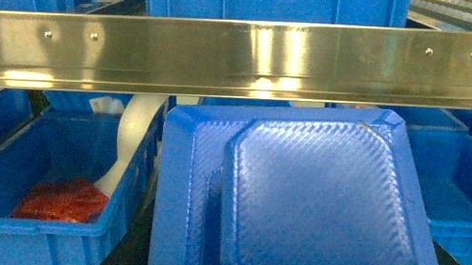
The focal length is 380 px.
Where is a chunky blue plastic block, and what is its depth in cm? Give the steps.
Pixel: (291, 220)
Edge pixels: (154, 215), (424, 215)
Size in pixels = 424 - 154 = 270 px
Actual size ≈ 4.6 cm
Depth = focal length * actual size / size in pixels = 380 * 4.6 / 270 = 6.5 cm
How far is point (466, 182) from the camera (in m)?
1.092
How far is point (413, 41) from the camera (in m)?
0.445
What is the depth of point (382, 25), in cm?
45.3
